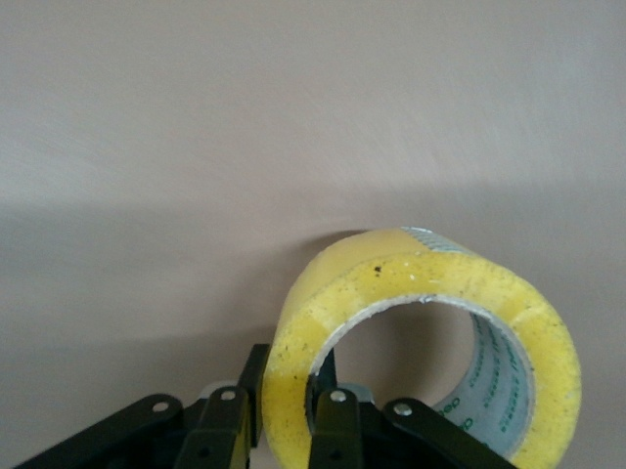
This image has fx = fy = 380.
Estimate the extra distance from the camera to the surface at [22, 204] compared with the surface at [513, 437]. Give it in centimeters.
2.8 centimeters.
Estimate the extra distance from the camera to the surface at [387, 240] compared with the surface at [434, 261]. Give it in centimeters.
2.5 centimeters.
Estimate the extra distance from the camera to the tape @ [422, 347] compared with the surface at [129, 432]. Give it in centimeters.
9.4 centimeters.
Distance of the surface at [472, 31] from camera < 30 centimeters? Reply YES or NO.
YES.
